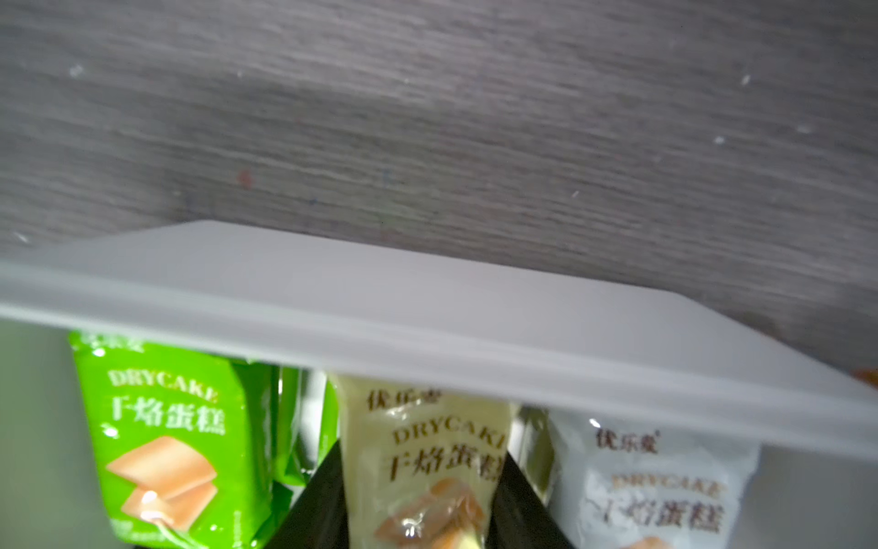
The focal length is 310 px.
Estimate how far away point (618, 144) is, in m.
0.086
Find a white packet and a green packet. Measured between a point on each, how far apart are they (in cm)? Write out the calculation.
White packet: pixel (661, 489), depth ≈ 7.4 cm
Green packet: pixel (166, 442), depth ≈ 7.8 cm
Offset across the image ≈ 12.3 cm
Depth offset = 7.8 − 7.4 = 0.4 cm
Distance = √(offset across the image² + depth offset²) = √(12.3² + 0.4²) = 12.3 cm
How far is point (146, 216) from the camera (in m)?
0.100
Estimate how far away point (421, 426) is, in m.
0.061
